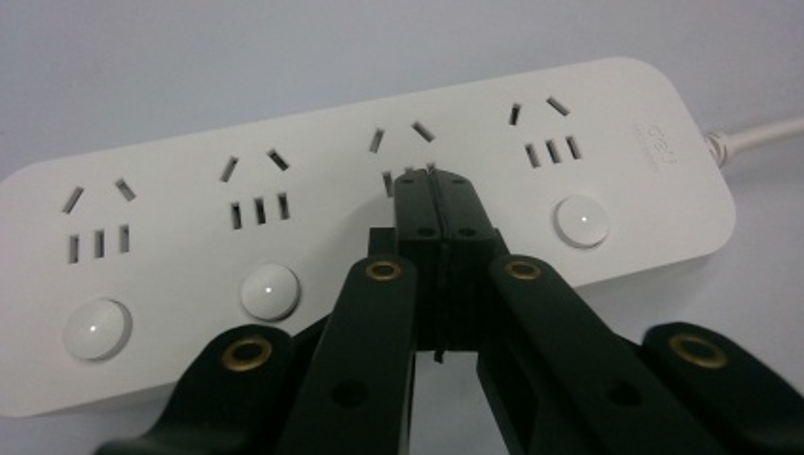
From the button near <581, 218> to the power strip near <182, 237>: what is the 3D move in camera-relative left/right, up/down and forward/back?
10.7 centimetres to the left, then 0.5 centimetres down, then 0.3 centimetres back.
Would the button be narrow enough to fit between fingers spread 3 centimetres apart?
Yes.
